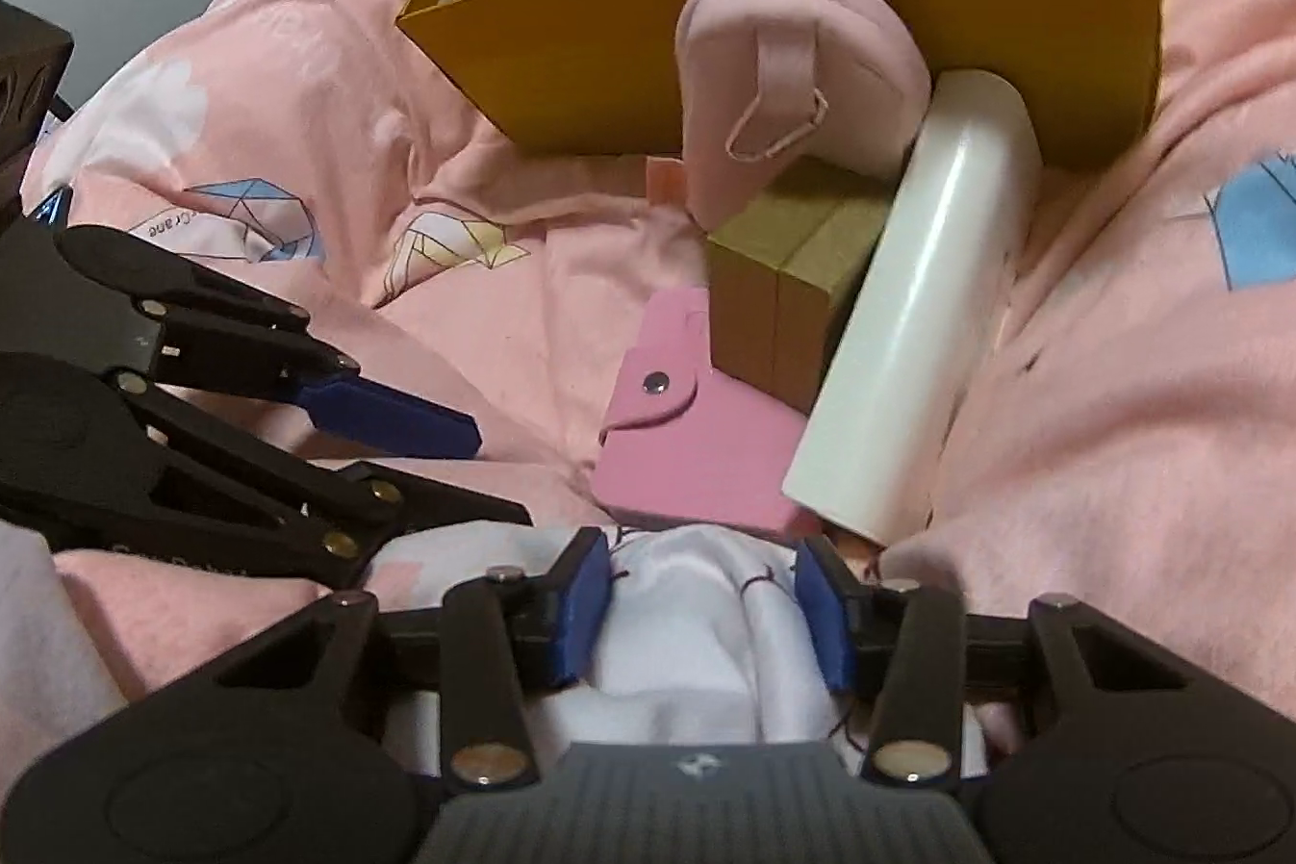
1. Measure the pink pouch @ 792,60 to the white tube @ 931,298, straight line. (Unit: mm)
Roughly 81mm in a straight line.
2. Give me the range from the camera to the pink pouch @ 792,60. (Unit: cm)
About 19.2cm.
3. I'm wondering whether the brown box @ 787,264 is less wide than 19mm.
No.
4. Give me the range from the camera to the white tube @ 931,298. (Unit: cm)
Depth: 20.6cm.
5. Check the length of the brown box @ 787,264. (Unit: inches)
About 3.1in.
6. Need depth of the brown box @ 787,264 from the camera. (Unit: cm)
I'd say 21.1cm.
